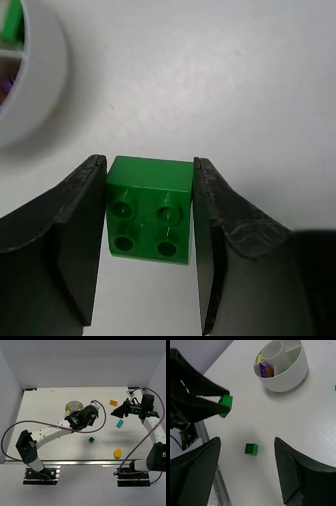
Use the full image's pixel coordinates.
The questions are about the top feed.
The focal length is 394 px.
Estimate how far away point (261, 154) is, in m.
0.323
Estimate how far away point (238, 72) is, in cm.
32.9
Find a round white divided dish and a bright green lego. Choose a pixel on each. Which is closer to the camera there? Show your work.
Round white divided dish: at (43, 68), depth ≈ 28.0 cm
Bright green lego: at (150, 208), depth ≈ 13.7 cm
Comparison: 13.7 < 28.0
Closer: bright green lego
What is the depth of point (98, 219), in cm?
12.6
